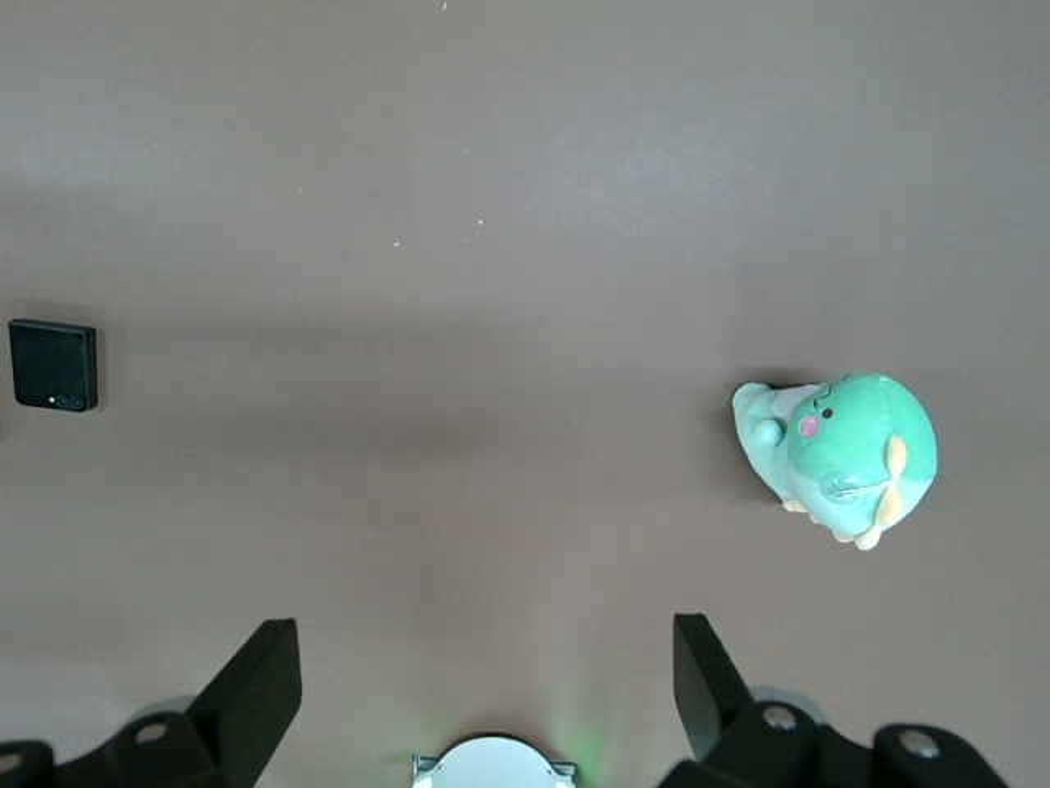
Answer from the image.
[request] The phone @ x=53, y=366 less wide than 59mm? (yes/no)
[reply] no
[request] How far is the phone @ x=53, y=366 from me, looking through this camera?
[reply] 60.3cm
